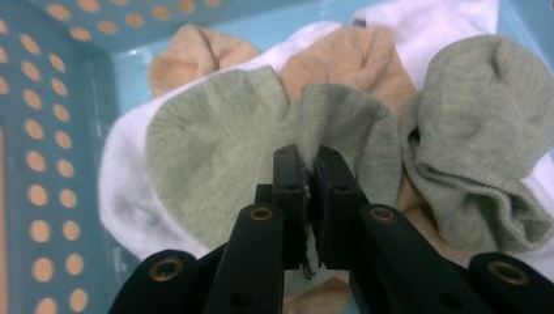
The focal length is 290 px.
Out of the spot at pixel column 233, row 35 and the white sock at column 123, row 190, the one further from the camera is the spot at pixel column 233, row 35.
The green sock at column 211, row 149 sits 5.1 inches from the camera.
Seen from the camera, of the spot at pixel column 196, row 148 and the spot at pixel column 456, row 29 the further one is the spot at pixel column 456, row 29.
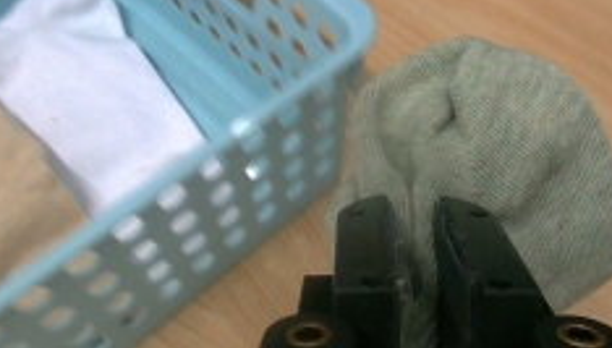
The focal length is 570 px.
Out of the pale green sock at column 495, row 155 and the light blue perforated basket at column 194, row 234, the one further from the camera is the light blue perforated basket.
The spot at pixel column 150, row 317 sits 8.1 inches from the camera.
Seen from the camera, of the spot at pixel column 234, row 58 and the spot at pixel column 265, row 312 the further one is the spot at pixel column 234, row 58.
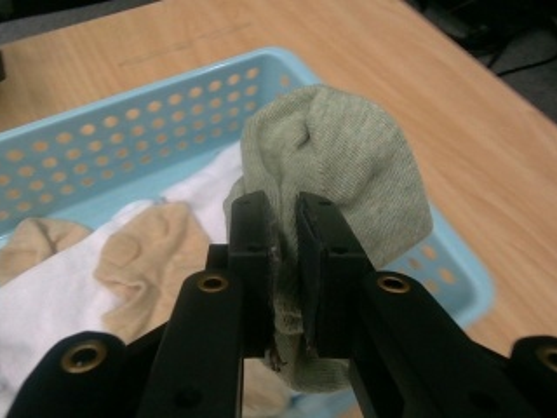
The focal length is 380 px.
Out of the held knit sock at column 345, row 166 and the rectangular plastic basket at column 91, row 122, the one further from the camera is the rectangular plastic basket.
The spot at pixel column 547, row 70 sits 59.1 inches from the camera.
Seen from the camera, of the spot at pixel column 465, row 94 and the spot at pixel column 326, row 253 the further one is the spot at pixel column 465, row 94.
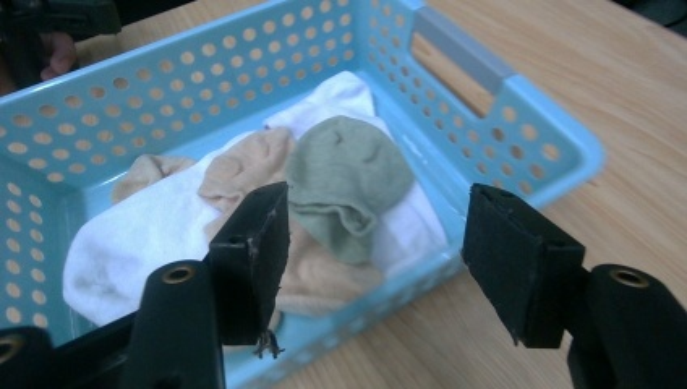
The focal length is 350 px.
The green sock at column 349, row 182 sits 7.9 inches from the camera.
